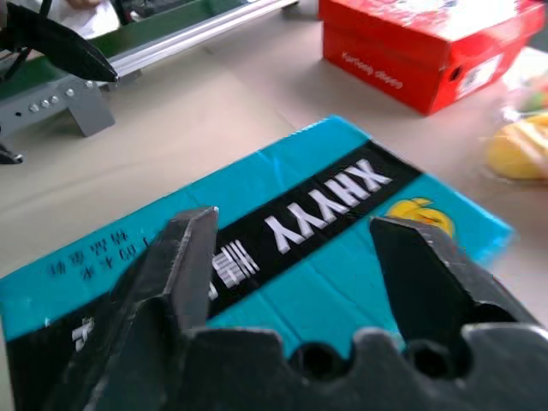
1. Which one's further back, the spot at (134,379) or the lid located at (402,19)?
lid located at (402,19)
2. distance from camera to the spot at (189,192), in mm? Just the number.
213
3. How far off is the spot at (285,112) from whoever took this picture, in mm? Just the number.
418
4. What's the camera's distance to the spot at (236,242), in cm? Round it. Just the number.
18
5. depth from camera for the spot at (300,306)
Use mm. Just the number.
158
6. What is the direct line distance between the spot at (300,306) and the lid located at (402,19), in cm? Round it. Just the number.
35
